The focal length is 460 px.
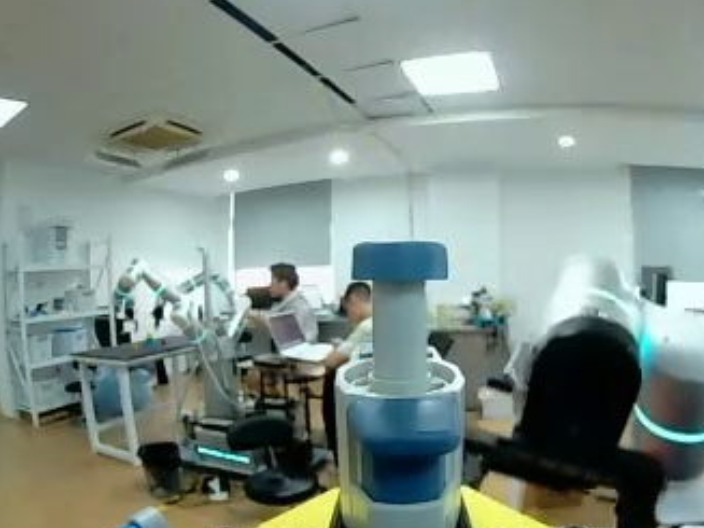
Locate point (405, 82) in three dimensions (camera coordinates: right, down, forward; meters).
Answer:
(0.376, -1.369, 3.235)

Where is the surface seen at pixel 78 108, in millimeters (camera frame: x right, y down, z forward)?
(-2141, -1263, 2968)

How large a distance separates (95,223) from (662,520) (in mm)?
5631

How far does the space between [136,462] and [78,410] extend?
5.773 feet

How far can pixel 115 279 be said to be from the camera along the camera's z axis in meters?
4.87

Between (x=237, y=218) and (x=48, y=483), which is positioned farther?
(x=237, y=218)

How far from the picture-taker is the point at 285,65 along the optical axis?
112.91 inches

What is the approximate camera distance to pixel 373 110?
3848 mm

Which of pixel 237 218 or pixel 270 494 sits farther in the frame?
pixel 237 218

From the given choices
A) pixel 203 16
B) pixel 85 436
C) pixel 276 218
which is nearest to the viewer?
pixel 203 16

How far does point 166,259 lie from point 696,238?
658.5cm

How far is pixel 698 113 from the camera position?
114.64 inches

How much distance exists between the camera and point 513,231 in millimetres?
5060

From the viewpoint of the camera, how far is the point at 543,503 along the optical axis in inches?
77.29

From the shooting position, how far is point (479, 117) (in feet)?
11.99

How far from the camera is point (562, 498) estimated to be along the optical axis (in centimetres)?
198.8

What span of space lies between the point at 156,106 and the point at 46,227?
5.886ft
